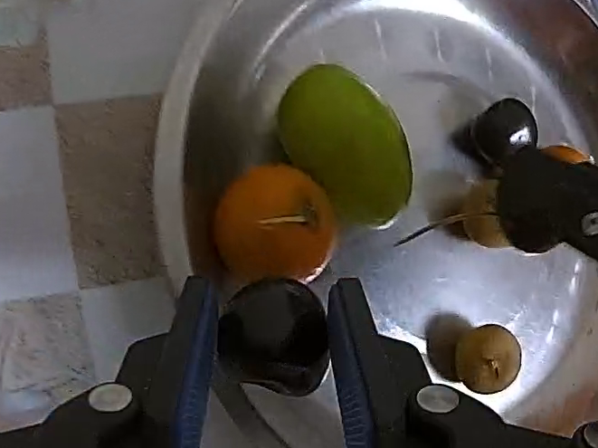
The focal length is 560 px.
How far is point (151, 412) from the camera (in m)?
0.074
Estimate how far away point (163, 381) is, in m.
0.080
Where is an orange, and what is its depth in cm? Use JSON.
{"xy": [273, 226], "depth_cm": 15.1}
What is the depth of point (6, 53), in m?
0.174
